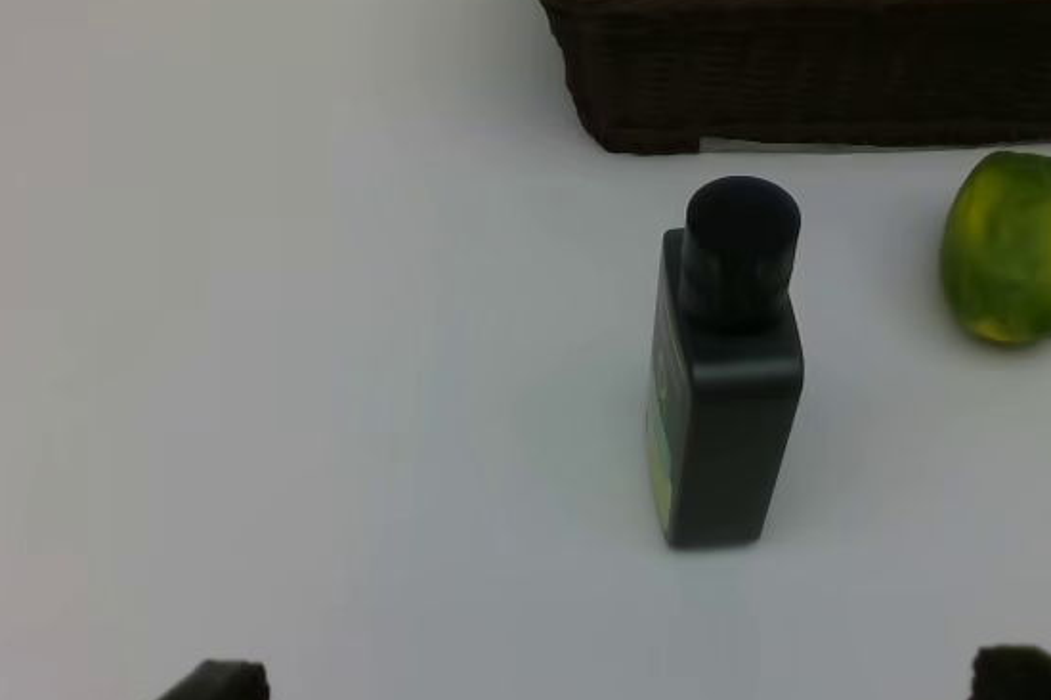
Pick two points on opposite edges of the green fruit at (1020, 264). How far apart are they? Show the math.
Physical span ≈ 7.4 cm
Opposite edges: (1003, 342), (1045, 157)
Apparent span = √((1045 - 1003)² + (342 - 157)²) = 190 px
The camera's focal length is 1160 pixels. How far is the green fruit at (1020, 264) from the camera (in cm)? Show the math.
Distance = focal length × physical span / apparent span = 1160 × 7.4 / 190 = 45.2 cm
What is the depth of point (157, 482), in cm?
42.6
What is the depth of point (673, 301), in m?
0.356
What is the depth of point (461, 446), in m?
0.438
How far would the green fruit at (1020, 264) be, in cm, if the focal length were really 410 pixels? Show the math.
Distance = focal length × physical span / apparent span = 410 × 7.4 / 190 = 16.0 cm
